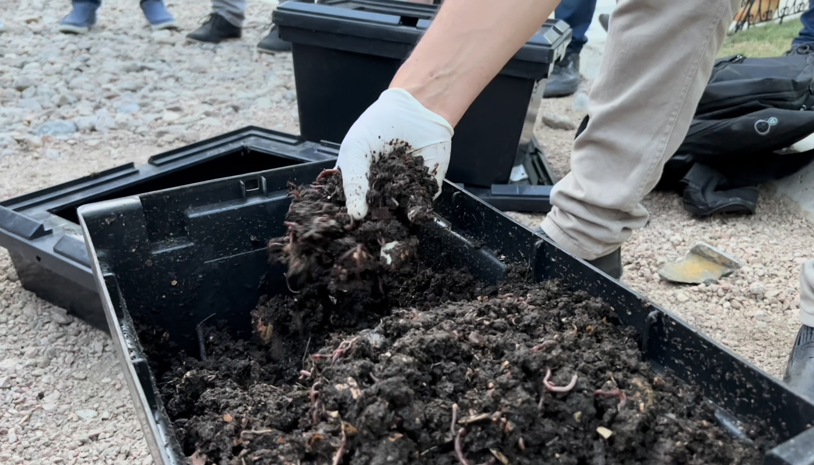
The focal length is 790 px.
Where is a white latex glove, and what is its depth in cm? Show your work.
Position in the image: (382, 133)
Edges: (342, 177), (435, 113)
Size in the image = √((435 - 342)² + (177 - 113)²) = 113 px
Actual size ≈ 11.3 cm
Distance = focal length × actual size / size in the image = 790 × 11.3 / 113 = 79.0 cm
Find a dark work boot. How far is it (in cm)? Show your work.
Position in the image: (600, 262)
Edges: (534, 230), (622, 269)
Size in the image = √((622 - 534)² + (269 - 230)²) = 96 px
Actual size ≈ 11.8 cm
Distance = focal length × actual size / size in the image = 790 × 11.8 / 96 = 97.1 cm
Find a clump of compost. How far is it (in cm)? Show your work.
Position in the image: (348, 238)
Edges: (286, 274), (431, 177)
Size in the image = √((431 - 286)² + (274 - 177)²) = 174 px
Actual size ≈ 16.6 cm
Distance = focal length × actual size / size in the image = 790 × 16.6 / 174 = 75.4 cm
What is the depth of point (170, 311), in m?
0.817
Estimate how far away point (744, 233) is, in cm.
122.8
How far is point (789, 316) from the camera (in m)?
1.033
